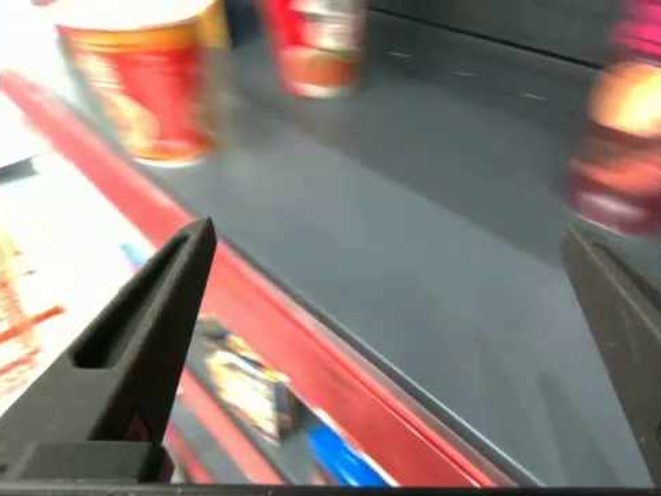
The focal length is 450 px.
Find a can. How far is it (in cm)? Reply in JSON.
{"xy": [316, 26], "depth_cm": 43.3}
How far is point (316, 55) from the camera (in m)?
0.45
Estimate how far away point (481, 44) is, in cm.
45.5
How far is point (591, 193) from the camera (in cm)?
31.9
